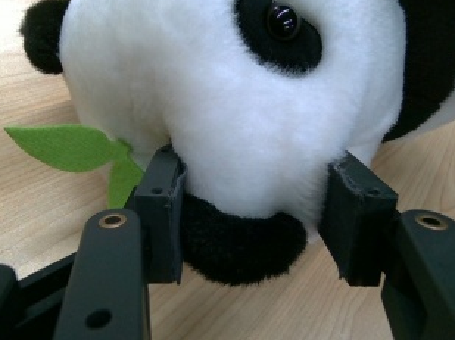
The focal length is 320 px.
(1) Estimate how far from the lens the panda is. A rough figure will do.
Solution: It's about 90 mm away.
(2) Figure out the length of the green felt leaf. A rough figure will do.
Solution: Maybe 34 mm.
